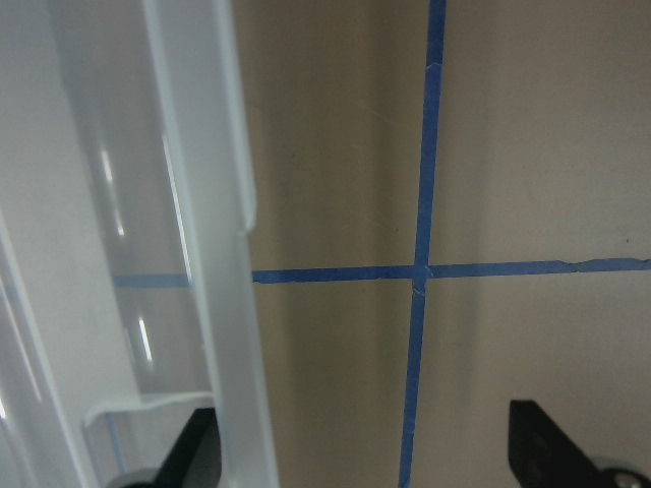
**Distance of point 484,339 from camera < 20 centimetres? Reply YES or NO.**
NO

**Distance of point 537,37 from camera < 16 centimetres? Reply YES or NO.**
NO

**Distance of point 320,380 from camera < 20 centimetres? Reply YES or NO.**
NO

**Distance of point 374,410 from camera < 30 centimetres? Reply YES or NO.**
NO

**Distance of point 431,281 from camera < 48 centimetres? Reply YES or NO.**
YES

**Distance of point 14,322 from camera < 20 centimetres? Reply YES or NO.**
NO

